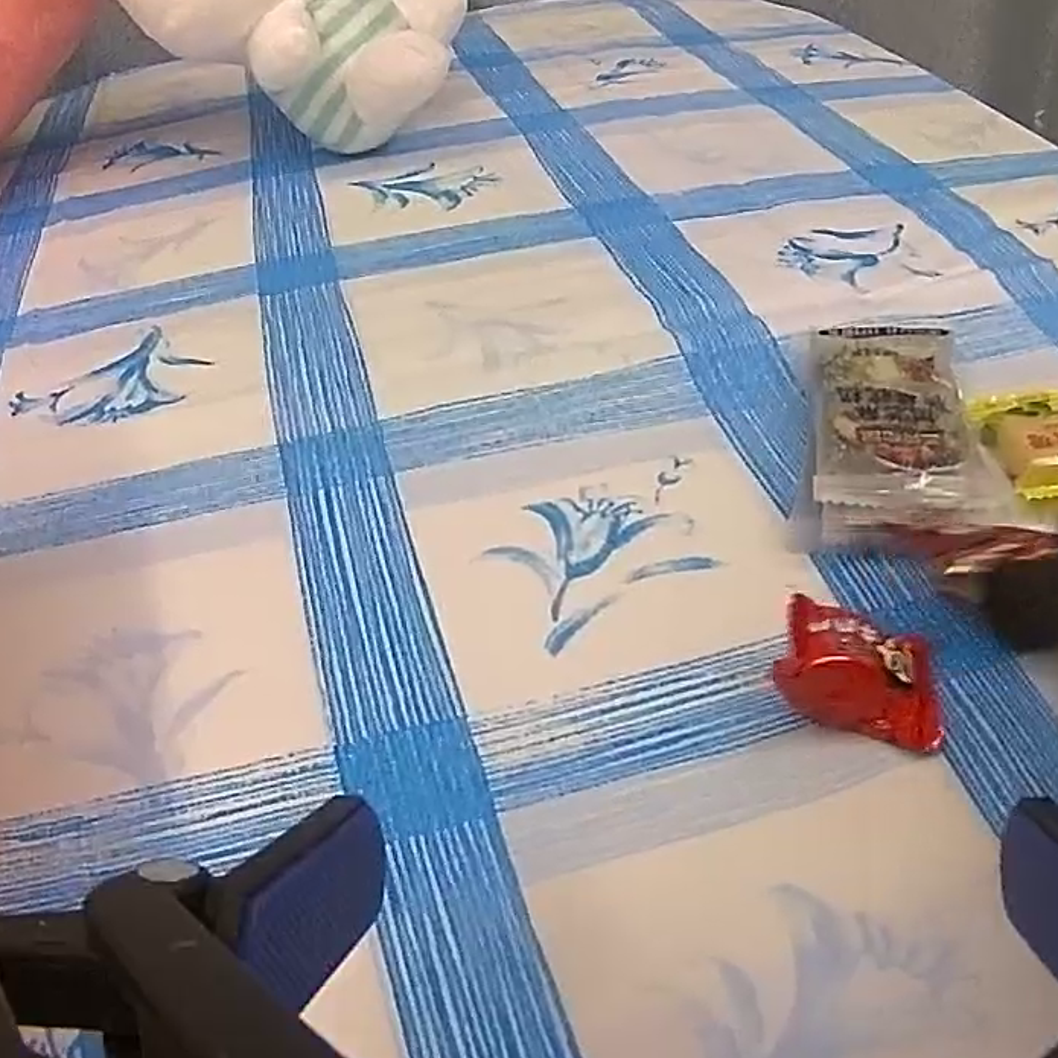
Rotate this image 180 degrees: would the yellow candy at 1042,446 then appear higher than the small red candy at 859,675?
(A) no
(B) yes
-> A
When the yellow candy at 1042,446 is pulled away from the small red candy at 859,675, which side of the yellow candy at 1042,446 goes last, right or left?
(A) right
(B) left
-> B
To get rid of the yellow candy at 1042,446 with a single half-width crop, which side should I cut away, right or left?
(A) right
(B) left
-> A
